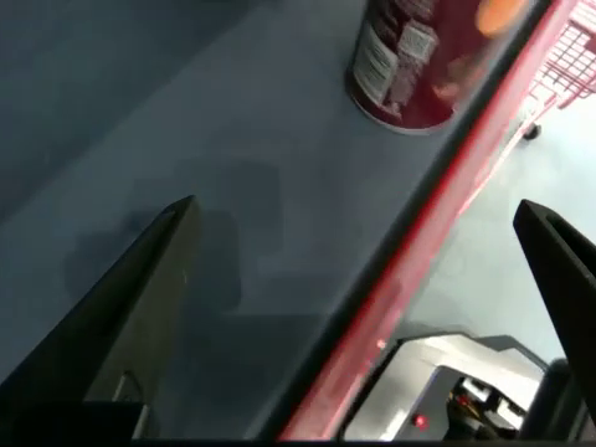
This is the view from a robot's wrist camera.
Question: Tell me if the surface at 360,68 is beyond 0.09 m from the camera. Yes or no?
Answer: yes

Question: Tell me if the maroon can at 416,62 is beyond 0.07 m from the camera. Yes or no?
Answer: yes

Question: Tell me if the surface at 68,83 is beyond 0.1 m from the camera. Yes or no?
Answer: yes

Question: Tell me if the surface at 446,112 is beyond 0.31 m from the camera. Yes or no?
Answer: no

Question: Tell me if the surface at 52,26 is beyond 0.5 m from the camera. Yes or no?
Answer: no

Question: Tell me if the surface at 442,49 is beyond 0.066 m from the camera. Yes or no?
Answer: yes

